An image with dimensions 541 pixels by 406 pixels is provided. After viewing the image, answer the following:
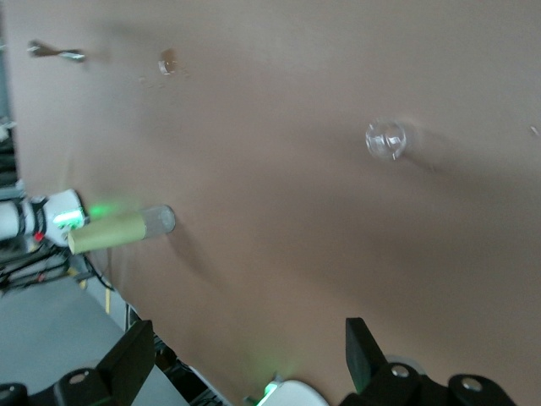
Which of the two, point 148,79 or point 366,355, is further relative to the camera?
point 148,79

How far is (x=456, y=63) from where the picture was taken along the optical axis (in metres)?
0.397

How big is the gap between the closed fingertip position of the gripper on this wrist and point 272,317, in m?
0.536

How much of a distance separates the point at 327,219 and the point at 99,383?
473 mm

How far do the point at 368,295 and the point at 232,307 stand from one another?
0.343 metres

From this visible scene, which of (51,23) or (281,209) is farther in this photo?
(51,23)

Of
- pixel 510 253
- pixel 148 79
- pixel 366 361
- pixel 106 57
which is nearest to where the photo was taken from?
pixel 366 361

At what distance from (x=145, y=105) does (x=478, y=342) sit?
830 mm

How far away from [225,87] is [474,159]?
0.453m

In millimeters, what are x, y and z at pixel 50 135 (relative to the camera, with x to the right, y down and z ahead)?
(-853, -264, 1245)

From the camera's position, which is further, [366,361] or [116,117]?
[116,117]

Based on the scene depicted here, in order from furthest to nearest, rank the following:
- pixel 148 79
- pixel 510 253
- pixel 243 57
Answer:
1. pixel 148 79
2. pixel 243 57
3. pixel 510 253

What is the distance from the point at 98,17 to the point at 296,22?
66.2cm

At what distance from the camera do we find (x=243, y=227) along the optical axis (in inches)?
26.68

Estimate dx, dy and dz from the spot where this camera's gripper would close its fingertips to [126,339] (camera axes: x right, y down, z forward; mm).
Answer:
(-47, -6, -35)

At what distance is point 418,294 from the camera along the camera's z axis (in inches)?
18.78

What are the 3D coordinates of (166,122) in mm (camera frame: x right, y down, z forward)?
(-253, -196, 778)

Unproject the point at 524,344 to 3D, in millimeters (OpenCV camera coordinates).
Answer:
(316, 176, 406)

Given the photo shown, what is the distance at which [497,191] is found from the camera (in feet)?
1.294

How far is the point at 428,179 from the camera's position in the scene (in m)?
0.440

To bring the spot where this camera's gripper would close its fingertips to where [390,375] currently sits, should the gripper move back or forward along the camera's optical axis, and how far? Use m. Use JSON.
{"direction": "back", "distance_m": 0.062}

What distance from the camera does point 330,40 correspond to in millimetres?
490

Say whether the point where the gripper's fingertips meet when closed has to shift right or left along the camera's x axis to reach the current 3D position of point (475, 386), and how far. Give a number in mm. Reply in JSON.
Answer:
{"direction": "right", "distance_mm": 69}

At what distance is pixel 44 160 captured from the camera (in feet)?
4.364

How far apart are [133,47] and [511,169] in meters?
0.837

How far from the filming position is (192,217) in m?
0.779

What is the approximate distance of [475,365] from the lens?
446 mm
